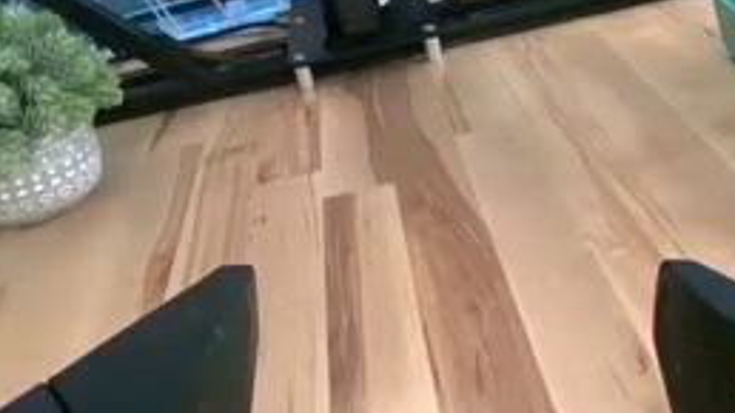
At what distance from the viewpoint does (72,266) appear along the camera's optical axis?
551 mm

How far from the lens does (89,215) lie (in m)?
0.607

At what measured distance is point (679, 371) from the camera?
99mm

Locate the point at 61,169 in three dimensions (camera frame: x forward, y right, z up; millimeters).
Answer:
(593, -196, 25)

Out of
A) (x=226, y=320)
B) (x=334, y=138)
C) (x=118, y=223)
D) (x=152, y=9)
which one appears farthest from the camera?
(x=152, y=9)

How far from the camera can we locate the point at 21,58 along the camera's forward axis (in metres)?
0.558

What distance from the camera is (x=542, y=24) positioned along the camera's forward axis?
748 mm

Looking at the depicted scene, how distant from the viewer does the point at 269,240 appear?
0.529 meters

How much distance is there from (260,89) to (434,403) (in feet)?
1.424

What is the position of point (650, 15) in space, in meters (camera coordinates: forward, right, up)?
(0.714, 0.223, 0.151)

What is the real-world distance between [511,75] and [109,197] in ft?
0.972

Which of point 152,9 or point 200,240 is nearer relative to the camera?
point 200,240

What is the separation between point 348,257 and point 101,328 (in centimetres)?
13.3

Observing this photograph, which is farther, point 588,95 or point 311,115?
point 311,115

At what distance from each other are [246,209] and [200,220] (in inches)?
1.14

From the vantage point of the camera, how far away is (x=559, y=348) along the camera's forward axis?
39.2 cm

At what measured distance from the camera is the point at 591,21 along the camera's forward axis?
28.72 inches

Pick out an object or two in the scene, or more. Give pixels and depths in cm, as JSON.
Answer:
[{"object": "white pot", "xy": [29, 183], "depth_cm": 58.3}]
